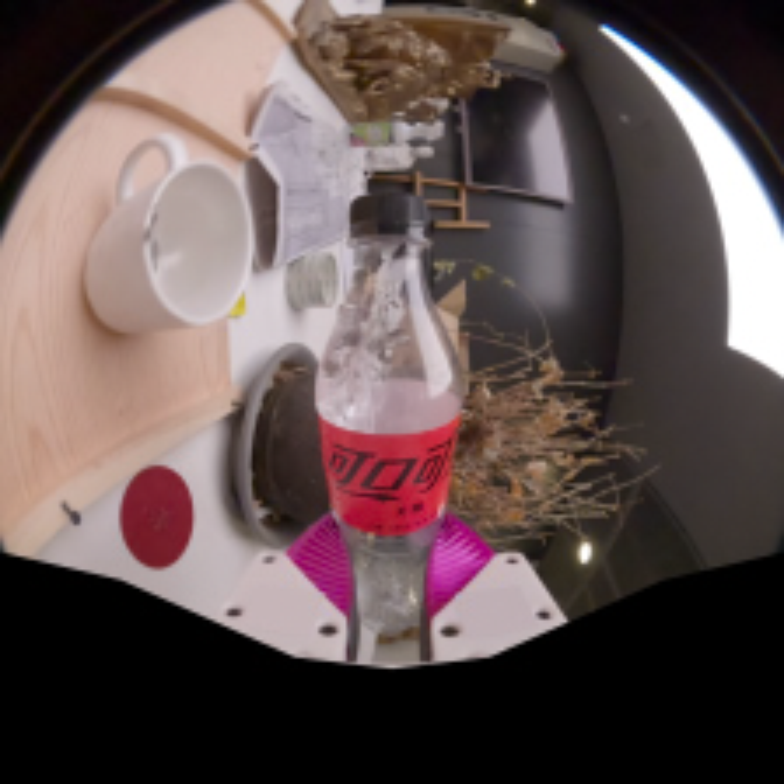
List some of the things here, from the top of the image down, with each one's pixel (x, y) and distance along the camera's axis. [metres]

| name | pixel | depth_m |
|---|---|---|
| clear glass cup | [313, 281] | 0.386 |
| dark gray round tray | [295, 488] | 0.299 |

